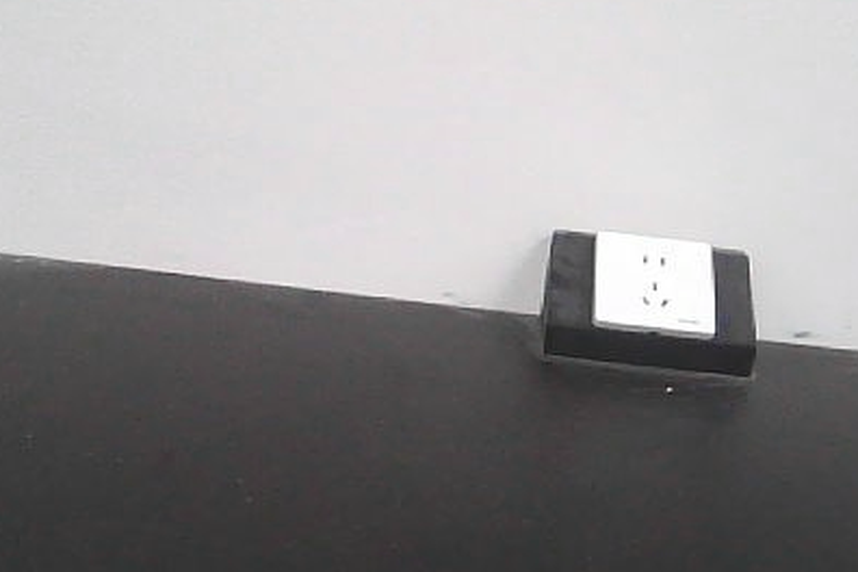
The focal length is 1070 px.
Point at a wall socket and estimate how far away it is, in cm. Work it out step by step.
Pixel: (653, 284)
Edges: (594, 279), (713, 290)
Apparent span = √((713 − 594)² + (290 − 279)²) = 120 px
True span ≈ 8.5 cm
Distance from the camera = focal length × true span ÷ apparent span = 1070 × 8.5 ÷ 120 = 75.8 cm
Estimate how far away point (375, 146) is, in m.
0.77
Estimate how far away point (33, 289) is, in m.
0.72
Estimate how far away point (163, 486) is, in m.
0.50
